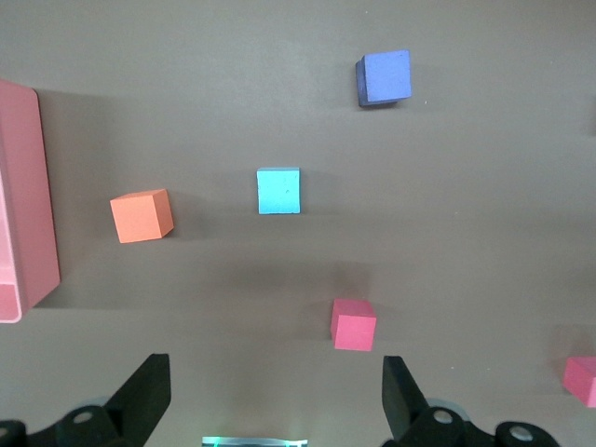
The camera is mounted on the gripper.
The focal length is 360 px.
### Would a move to the left bring the gripper in line with the blue block at (277, 183)? (Y/N)
Y.

### Under 0.2 meters from my fingertips to the cube at (355, 318)? (Y/N)
N.

### If the end effector travels 0.6 meters straight along where it's pointed, does it stop short of the blue block at (277, 183)? (Y/N)
N.

